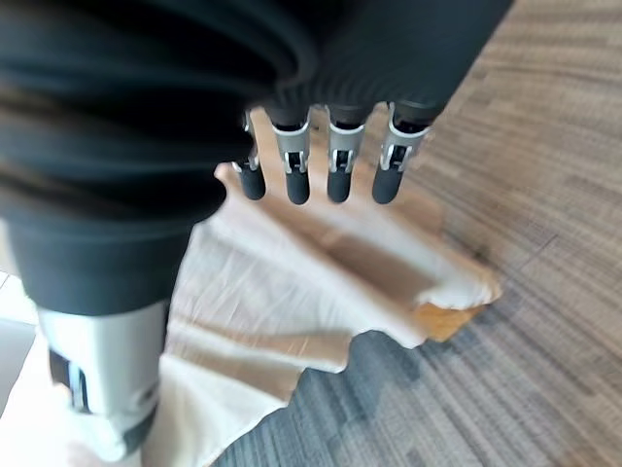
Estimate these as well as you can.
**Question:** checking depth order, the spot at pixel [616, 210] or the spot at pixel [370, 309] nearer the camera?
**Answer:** spot at pixel [370, 309]

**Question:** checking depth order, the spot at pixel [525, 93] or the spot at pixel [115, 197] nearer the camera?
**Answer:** spot at pixel [115, 197]

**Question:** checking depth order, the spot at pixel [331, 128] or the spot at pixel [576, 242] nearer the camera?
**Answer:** spot at pixel [331, 128]

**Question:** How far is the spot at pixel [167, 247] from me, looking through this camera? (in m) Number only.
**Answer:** 0.061

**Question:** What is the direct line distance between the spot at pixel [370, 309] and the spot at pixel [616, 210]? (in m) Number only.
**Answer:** 0.455

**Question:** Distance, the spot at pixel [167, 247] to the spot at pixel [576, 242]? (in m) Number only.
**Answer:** 0.673

